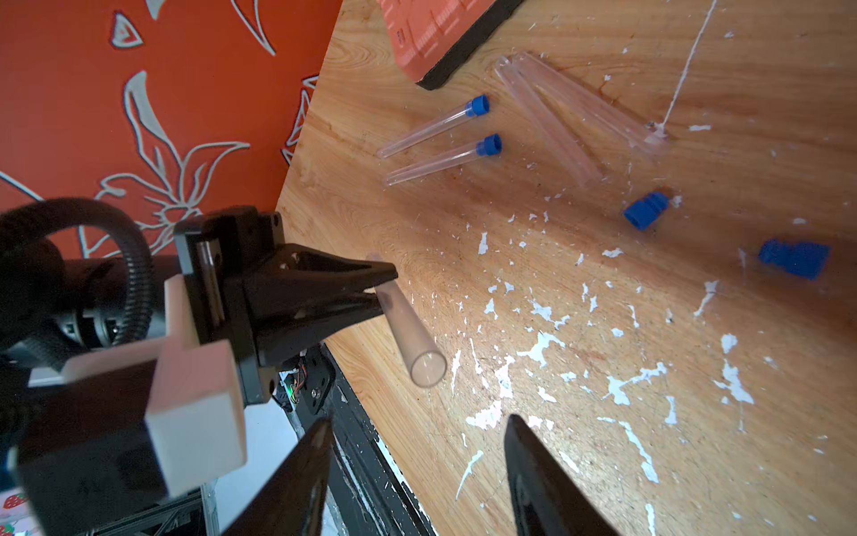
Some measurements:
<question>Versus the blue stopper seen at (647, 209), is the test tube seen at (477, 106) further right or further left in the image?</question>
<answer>left</answer>
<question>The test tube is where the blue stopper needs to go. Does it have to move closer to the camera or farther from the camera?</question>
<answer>farther</answer>
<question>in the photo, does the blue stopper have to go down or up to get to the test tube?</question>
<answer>up</answer>
